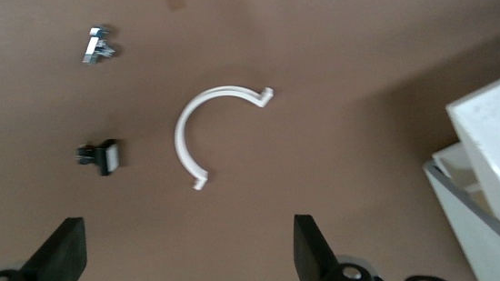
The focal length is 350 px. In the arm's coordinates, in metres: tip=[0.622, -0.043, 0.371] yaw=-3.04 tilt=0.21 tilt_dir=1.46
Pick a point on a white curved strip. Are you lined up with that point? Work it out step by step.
White curved strip: at (258, 99)
Going straight down, the gripper lands at: (217, 57)
Error right in the image ≈ 0.061 m
Error up in the image ≈ -0.064 m
Image right, in the arm's axes = (cos(yaw), sin(yaw)) = (cos(-3.04), sin(-3.04)) = (-0.995, -0.101)
Image up, in the arm's axes = (-sin(yaw), cos(yaw)) = (0.101, -0.995)
Move = error right × image right + error up × image up = 0.061 × (-0.995, -0.101) + (-0.064) × (0.101, -0.995) = (-0.067, 0.058) m
Goal = tip + move = (0.622, -0.043) + (-0.067, 0.058) = (0.555, 0.015) m
Distance to move = √((-0.067)² + 0.058²) = 0.089 m
Lined up (within 0.02 m)? 0.089 ≥ 0.02, so no
